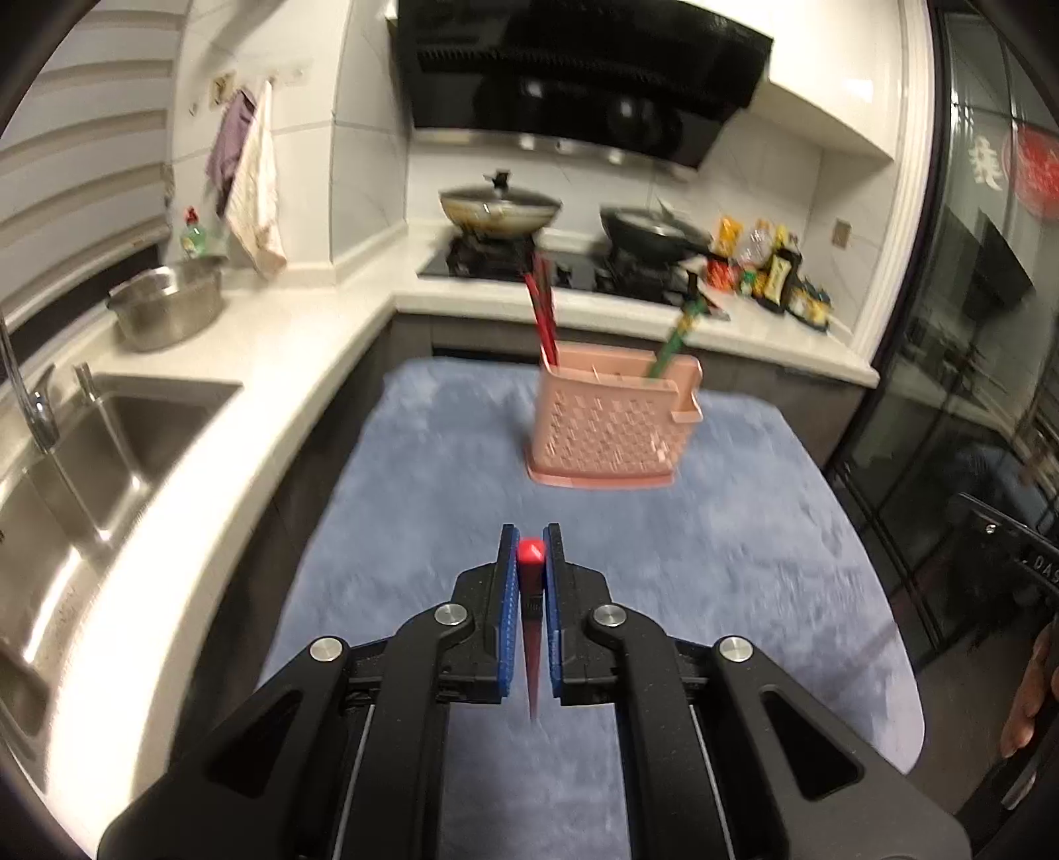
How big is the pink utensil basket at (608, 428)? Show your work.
Actual size ≈ 16.4 cm
Edge pixels: (609, 488), (624, 348)
Apparent size = √((624 - 609)² + (488 - 348)²) = 141 px
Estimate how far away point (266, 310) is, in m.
0.64
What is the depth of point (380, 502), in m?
0.41
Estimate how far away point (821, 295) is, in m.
1.02
